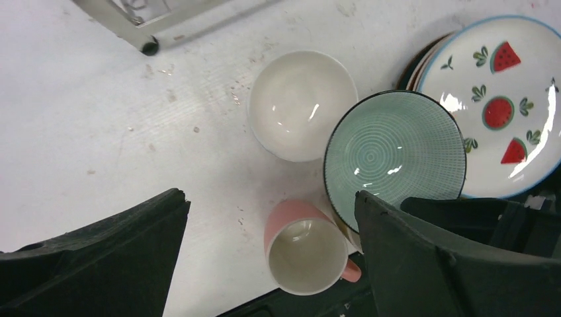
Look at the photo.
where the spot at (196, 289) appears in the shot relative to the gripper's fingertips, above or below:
Below
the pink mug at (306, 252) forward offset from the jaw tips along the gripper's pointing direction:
0.054m
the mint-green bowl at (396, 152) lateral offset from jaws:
Right 0.104m
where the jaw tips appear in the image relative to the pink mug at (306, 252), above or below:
Above
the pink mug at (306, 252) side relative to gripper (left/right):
Right
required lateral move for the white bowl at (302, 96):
Right
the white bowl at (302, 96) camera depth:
0.358m
